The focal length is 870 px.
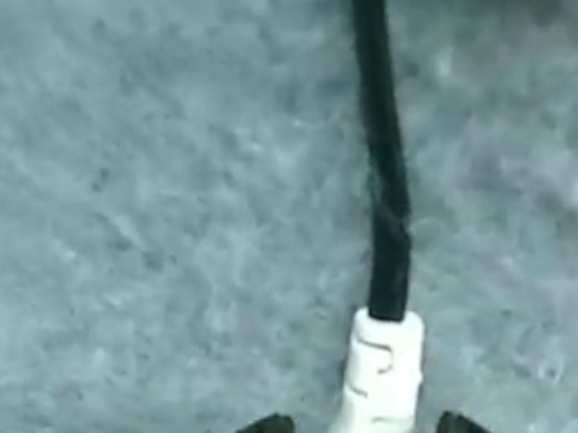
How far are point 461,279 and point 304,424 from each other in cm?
3.3

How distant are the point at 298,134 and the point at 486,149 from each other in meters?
0.023

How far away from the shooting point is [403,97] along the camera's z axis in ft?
0.341

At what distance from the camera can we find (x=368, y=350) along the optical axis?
0.372 ft

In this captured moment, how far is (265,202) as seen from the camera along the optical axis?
0.112m

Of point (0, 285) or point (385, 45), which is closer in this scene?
point (385, 45)

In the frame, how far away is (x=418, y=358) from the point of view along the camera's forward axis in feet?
0.375

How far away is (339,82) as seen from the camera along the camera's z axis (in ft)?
0.343

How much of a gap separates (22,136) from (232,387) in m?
0.044

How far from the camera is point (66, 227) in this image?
0.387 ft

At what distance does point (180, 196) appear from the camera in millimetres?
114

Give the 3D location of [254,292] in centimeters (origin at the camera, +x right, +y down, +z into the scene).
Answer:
(-0.5, 1.0, 11.8)

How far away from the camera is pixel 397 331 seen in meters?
0.112

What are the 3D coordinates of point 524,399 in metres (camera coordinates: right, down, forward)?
(0.033, 0.026, 0.120)

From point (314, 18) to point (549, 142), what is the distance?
0.032m

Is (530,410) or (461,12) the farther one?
(530,410)

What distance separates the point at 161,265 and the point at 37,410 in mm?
33

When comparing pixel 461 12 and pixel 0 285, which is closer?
pixel 461 12

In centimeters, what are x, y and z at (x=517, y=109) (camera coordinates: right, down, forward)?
(2.7, -1.3, 10.3)

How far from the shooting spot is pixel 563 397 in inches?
4.67
